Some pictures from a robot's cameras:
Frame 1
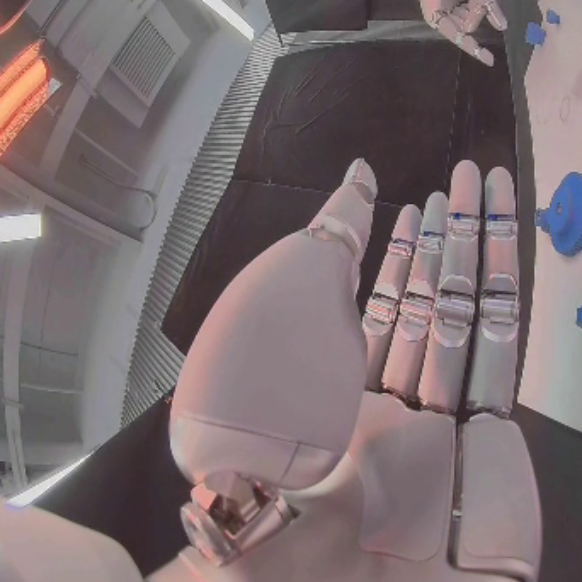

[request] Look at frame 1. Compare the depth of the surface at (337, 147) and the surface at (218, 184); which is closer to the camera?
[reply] surface at (337, 147)
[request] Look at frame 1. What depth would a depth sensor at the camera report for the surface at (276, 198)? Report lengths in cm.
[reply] 96
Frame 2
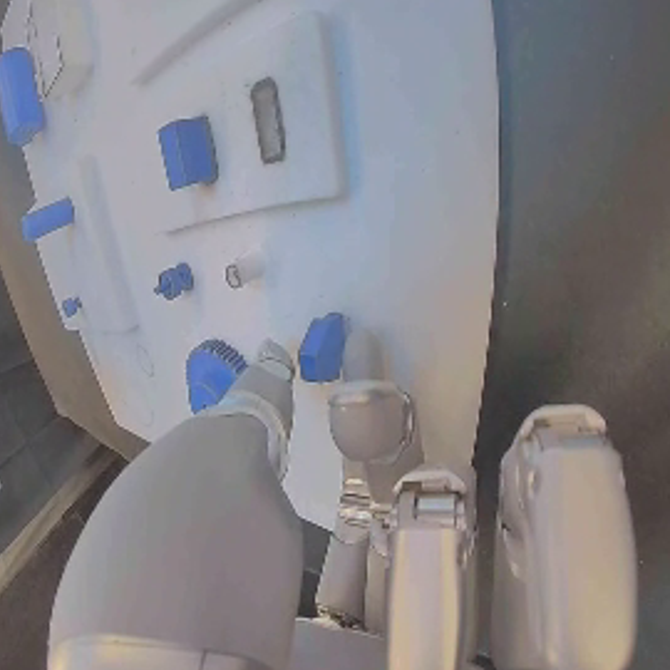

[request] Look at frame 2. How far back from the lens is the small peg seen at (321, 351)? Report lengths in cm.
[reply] 13
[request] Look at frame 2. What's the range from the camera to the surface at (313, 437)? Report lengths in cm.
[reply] 18
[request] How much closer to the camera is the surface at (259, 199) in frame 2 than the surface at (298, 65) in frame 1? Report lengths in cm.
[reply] 94
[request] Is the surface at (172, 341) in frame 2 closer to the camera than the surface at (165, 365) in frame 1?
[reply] Yes
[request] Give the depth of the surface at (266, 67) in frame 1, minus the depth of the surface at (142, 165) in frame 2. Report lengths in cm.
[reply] 111
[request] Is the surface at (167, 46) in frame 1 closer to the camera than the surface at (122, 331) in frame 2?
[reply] No
